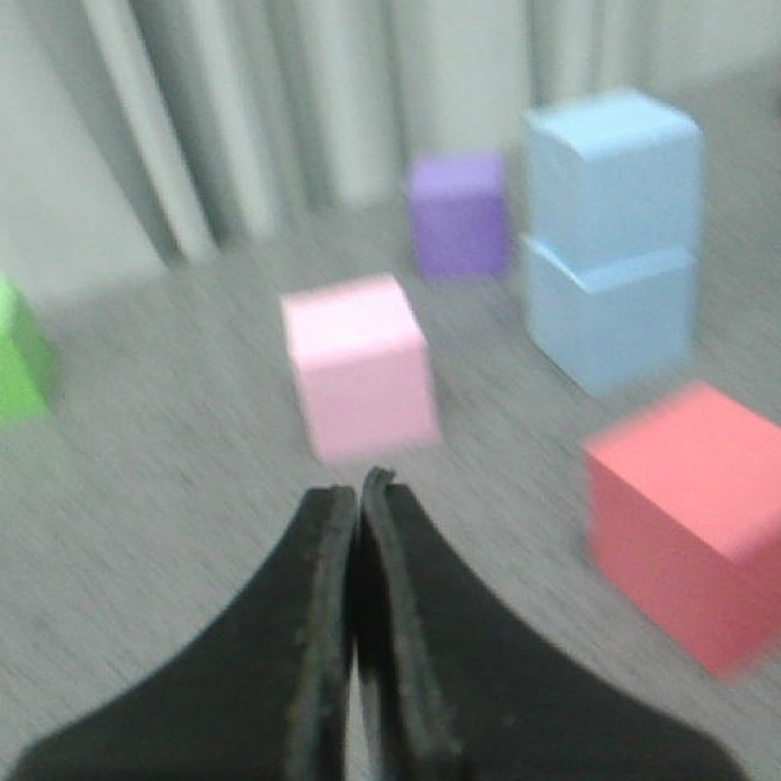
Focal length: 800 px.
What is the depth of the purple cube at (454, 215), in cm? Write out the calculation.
Actual size ≈ 6.1 cm
Edge pixels: (410, 218), (506, 212)
Apparent size = √((506 − 410)² + (218 − 212)²) = 96 px
Distance from the camera = focal length × actual size / apparent size = 800 × 6.1 / 96 = 50.8 cm
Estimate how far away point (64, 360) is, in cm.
53.6
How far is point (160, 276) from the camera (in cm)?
61.6
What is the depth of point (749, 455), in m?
0.277
